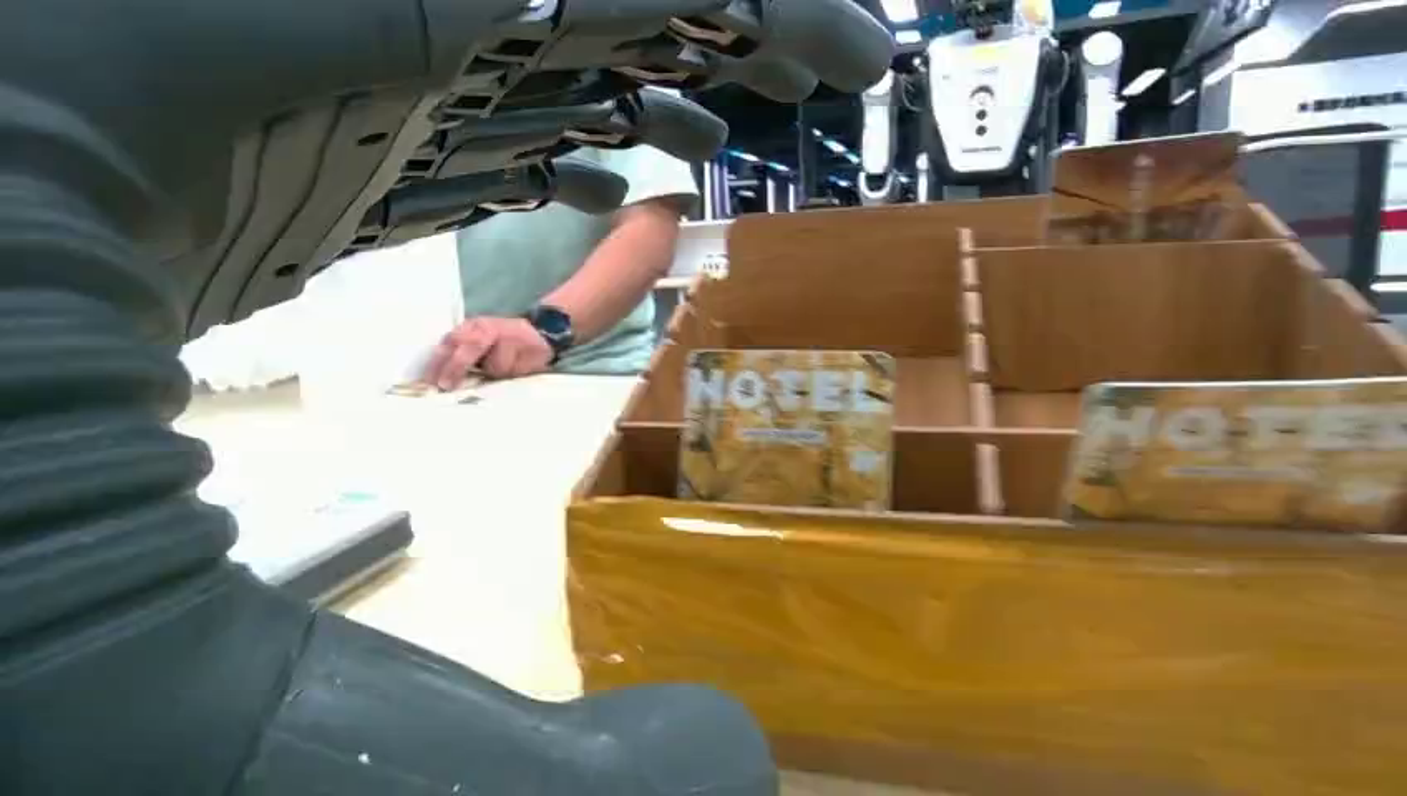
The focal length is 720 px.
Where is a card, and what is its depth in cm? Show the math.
Position in the image: (788, 410)
Edge pixels: (685, 423), (892, 432)
Size in the image = √((892 − 685)² + (432 − 423)²) = 207 px
True size ≈ 5.5 cm
Distance = focal length × true size / size in the image = 720 × 5.5 / 207 = 19.1 cm
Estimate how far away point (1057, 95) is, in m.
2.072
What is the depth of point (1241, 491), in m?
0.136
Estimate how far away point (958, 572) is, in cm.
15.5
